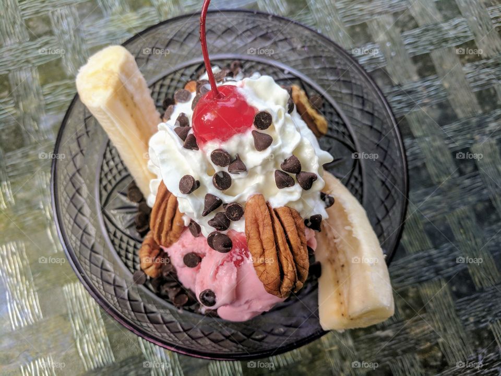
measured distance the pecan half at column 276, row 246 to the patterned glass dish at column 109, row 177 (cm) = 8.5
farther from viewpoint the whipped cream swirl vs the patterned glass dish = patterned glass dish
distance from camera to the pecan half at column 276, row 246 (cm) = 21.7
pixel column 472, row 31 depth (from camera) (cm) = 29.3
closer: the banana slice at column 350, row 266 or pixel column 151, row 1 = banana slice at column 350, row 266
